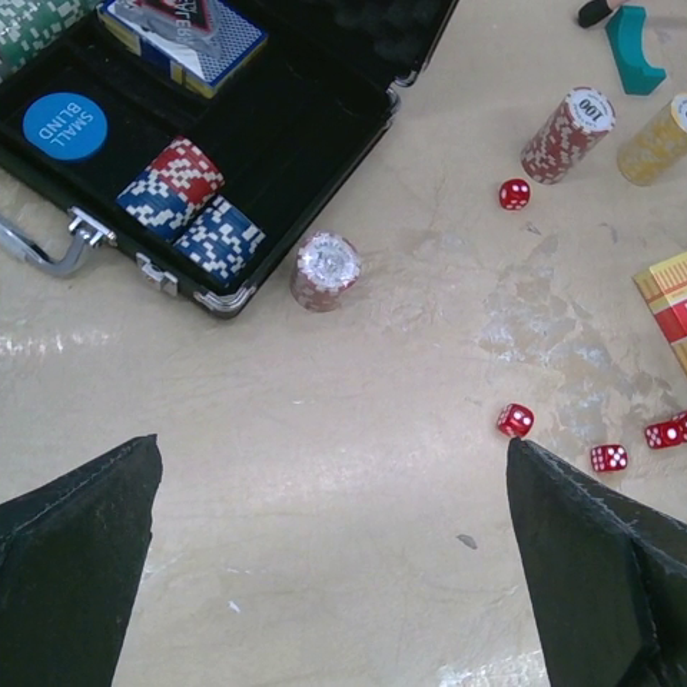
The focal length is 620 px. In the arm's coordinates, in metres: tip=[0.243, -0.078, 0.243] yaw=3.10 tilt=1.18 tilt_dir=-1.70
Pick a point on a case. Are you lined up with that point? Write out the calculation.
Case: pixel (295, 120)
Going straight down, the gripper lands at: (262, 515)
Error right in the picture ~ 0.005 m
Error up in the picture ~ 0.270 m
Picture right, in the arm's axes = (cos(yaw), sin(yaw)) = (cos(3.10), sin(3.10)) = (-0.999, 0.042)
Picture up, in the arm's axes = (-sin(yaw), cos(yaw)) = (-0.042, -0.999)
Move = error right * picture right + error up * picture up = 0.005 * (-0.999, 0.042) + 0.270 * (-0.042, -0.999) = (-0.016, -0.270) m
Target = tip + move = (0.243, -0.078) + (-0.016, -0.270) = (0.227, -0.348) m
Length of the move = sqrt((-0.016)**2 + (-0.270)**2) = 0.270 m
Lined up (within 0.02 m)? 0.270 >= 0.02, so no
